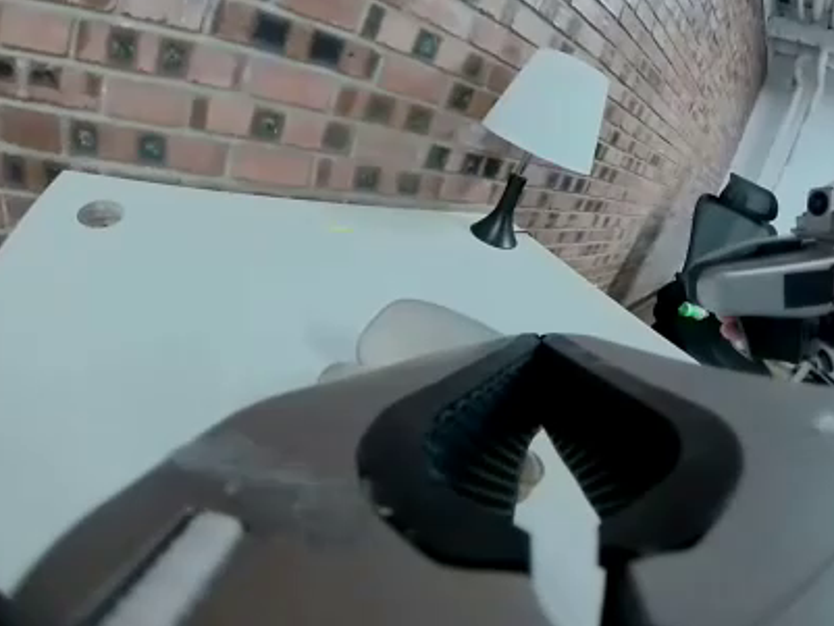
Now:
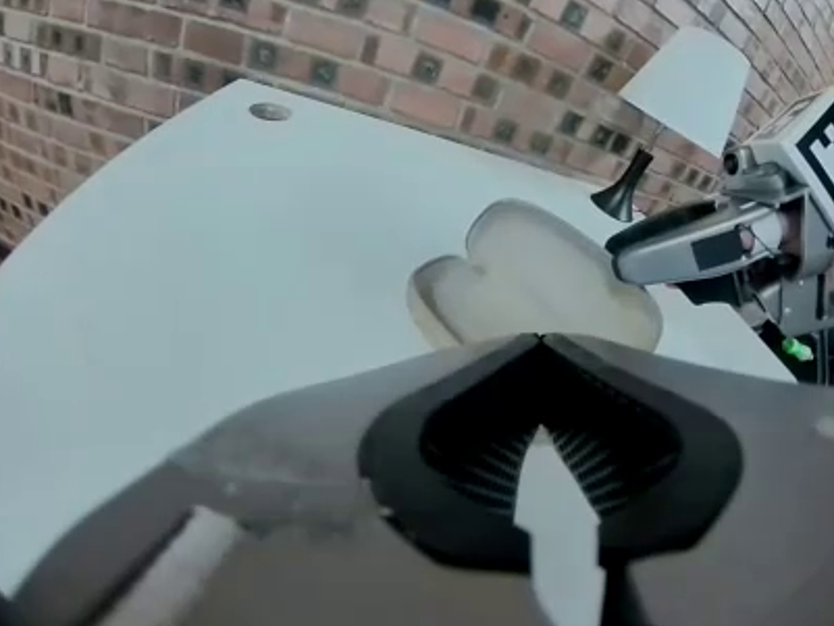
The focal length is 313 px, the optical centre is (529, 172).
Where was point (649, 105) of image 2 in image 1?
[514, 134]
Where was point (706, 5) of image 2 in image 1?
[562, 20]
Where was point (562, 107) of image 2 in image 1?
[425, 142]
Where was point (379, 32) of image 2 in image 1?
[207, 91]
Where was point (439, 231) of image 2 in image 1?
[314, 327]
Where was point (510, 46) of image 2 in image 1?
[359, 87]
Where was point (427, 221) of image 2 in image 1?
[297, 318]
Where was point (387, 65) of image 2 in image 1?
[222, 128]
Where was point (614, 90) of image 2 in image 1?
[478, 118]
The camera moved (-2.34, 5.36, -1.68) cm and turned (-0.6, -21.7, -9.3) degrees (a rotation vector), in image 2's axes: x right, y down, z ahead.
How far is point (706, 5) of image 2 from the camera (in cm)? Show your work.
Same point in image 1: (562, 20)
Lens distortion: too large to triangulate
Estimated depth ~ 57.1 cm
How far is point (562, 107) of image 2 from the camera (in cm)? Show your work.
Same point in image 1: (425, 142)
Lens distortion: small
Corrected for the turn = (425, 142) rotated by (0.6, 21.7, 9.3) degrees = (553, 134)
Shift in y = 134 - 107 = 27 px
Pixels from centre = 134 - 172 = -38 px
Depth = (focal length * move down - pixels from centre * move ahead) / shift = (313 * 5.36 - (-38) * (-1.68)) / 27 = (1677.68 - 63.84) / 27 = 1613.84 / 27 = 59.8 cm
